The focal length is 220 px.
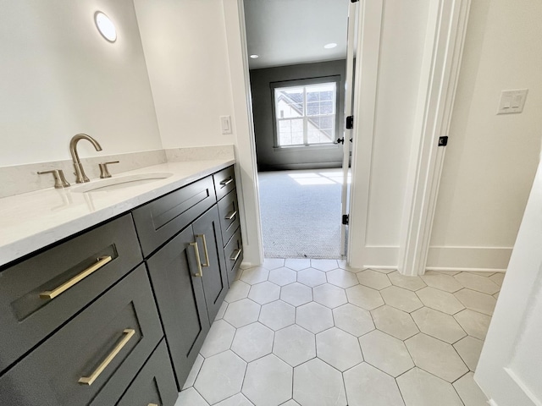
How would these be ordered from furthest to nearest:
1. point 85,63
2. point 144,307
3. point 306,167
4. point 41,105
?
point 306,167
point 85,63
point 41,105
point 144,307

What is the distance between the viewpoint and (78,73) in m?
1.09

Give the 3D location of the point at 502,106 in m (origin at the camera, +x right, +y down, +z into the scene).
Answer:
(1.32, -0.55, 1.24)

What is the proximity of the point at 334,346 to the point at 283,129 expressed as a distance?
5.66m

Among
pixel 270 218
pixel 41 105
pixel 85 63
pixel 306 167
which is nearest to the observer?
pixel 41 105

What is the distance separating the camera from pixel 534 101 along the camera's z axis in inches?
47.7

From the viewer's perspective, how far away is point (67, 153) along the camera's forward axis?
1033 mm

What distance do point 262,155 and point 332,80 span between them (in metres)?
2.58

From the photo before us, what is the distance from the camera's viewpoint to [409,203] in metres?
1.45

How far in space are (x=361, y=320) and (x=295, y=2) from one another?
11.0 ft

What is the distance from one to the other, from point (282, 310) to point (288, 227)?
122 centimetres

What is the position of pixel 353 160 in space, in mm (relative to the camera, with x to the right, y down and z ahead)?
(555, -288, 1468)

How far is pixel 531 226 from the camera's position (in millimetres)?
672

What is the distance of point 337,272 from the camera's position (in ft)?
5.34

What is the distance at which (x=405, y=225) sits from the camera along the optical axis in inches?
59.3

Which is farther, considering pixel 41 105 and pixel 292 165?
pixel 292 165

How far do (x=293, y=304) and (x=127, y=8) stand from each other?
2.10m

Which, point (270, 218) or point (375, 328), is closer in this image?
point (375, 328)

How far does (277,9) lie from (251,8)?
321 mm

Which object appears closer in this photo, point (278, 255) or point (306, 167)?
point (278, 255)

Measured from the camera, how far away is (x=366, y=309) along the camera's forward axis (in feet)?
4.18

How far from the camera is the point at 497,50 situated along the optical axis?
3.85ft

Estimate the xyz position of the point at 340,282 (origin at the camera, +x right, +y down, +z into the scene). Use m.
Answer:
(0.48, 0.56, 1.52)
